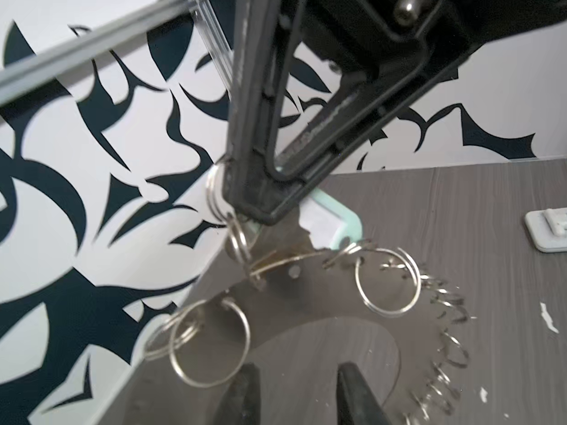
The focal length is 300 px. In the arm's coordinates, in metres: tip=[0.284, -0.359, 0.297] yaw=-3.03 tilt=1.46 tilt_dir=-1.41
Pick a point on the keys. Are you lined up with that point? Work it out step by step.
Keys: pixel (325, 226)
Where the gripper would land if lowered straight down: below the image
Offset right in the image: about 0.023 m
Offset up in the image: about 0.032 m
Image right, in the arm's axes = (cos(yaw), sin(yaw)) = (cos(-3.03), sin(-3.03)) = (-0.994, -0.111)
Image up, in the arm's axes = (-sin(yaw), cos(yaw)) = (0.111, -0.994)
Move = offset right * image right + offset up * image up = 0.023 * (-0.994, -0.111) + 0.032 * (0.111, -0.994) = (-0.019, -0.034) m
Target = tip + move = (0.284, -0.359) + (-0.019, -0.034) = (0.265, -0.393) m
Length of the move = sqrt((-0.019)^2 + (-0.034)^2) = 0.039 m
Lined up (within 0.02 m)? 0.039 >= 0.02, so no
